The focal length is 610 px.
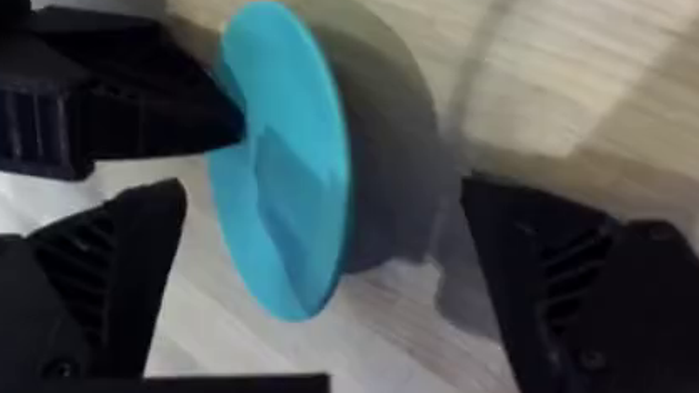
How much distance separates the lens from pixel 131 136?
0.21m

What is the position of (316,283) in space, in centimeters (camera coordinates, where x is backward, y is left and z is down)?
(-19.8, 1.1, 2.7)

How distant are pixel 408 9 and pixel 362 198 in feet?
0.24

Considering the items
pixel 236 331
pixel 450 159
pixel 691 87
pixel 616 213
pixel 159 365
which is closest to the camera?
pixel 691 87

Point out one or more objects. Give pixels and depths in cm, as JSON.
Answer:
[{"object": "plate", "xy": [283, 181], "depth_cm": 21.9}]

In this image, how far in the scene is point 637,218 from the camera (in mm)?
183

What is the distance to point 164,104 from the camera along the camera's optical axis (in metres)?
0.21

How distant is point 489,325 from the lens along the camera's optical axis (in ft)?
0.74

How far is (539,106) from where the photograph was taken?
0.616 ft

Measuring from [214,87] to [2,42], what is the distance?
7.8cm

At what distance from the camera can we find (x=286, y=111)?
20.9 centimetres

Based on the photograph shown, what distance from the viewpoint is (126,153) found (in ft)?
0.71

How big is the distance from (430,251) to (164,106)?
0.359ft

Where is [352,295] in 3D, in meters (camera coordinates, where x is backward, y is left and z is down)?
(-0.256, -0.001, 0.040)

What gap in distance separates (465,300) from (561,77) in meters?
0.09

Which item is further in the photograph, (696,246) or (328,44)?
(328,44)

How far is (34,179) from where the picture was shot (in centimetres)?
37.5

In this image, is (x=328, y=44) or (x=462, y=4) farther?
(x=328, y=44)
